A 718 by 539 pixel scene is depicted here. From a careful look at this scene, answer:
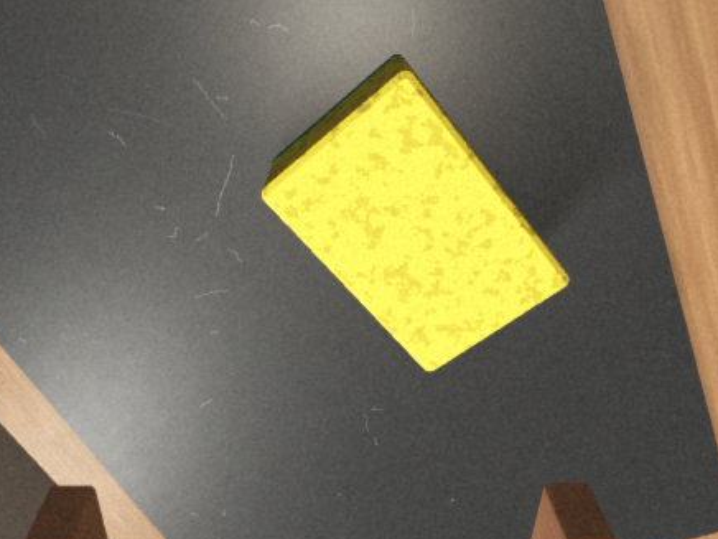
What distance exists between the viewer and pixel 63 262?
25.3 cm

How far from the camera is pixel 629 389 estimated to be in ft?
0.945

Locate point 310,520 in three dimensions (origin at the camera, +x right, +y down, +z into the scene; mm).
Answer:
(-26, 131, 324)

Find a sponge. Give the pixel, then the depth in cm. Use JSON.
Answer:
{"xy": [412, 218], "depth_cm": 20.8}

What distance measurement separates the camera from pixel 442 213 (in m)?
0.208

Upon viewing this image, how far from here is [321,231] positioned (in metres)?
0.210

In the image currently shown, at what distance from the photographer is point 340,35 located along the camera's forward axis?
21.7 centimetres

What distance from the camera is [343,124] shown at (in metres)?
0.195

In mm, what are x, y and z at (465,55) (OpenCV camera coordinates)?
(36, -74, 221)

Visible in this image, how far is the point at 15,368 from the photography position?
0.280m

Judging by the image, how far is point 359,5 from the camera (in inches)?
8.38
